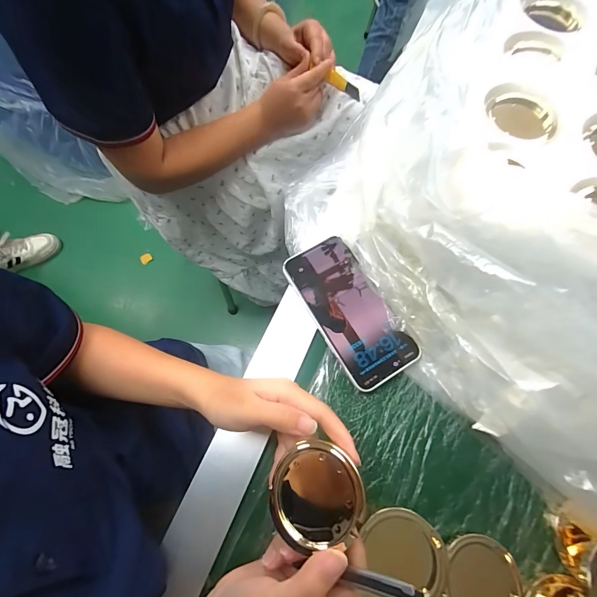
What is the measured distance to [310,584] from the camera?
199mm

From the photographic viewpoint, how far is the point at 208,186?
593 millimetres

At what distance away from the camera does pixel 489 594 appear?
26.1 centimetres

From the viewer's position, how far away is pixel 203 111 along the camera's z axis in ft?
1.801

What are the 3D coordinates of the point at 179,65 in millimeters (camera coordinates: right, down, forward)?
(-162, -318, 444)

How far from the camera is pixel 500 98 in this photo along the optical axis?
13.17 inches

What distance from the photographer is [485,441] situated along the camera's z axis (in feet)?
1.013

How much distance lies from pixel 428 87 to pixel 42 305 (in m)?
0.417

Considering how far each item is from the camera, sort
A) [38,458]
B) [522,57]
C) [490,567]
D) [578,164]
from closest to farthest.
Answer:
[38,458], [490,567], [578,164], [522,57]

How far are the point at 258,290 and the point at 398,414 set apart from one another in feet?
2.137

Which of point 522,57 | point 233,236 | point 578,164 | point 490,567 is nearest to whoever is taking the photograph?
point 490,567

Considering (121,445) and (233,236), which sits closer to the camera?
(121,445)

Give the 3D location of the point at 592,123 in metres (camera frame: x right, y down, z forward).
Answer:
(0.298, -0.177, 0.324)

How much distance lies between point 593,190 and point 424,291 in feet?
0.622

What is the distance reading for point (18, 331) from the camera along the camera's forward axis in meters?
0.263

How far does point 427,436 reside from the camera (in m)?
0.310

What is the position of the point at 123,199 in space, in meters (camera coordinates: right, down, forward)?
(-0.700, -0.397, 1.301)

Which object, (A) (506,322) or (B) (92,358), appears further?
(B) (92,358)

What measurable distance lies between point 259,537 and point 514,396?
0.250 m

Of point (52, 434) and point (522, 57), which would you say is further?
point (522, 57)

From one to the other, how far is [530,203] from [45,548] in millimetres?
430

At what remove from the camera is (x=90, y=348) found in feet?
1.069

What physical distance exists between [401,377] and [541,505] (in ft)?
0.544
